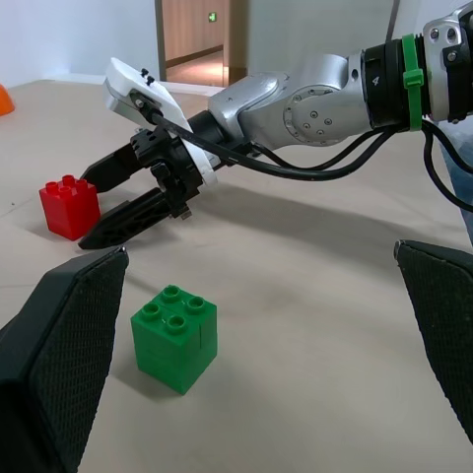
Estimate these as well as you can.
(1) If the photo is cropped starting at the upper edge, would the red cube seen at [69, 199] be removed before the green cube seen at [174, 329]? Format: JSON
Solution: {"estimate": "yes"}
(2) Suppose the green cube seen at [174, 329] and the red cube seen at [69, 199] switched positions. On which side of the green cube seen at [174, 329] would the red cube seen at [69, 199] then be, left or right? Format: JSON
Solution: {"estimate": "right"}
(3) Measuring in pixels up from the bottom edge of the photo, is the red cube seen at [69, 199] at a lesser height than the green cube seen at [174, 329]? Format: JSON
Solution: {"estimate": "no"}
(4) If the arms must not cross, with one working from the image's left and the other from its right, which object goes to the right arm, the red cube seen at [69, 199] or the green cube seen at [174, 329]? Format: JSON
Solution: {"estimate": "the green cube"}
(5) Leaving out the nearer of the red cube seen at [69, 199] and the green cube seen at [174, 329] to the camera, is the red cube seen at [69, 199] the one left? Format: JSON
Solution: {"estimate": "yes"}
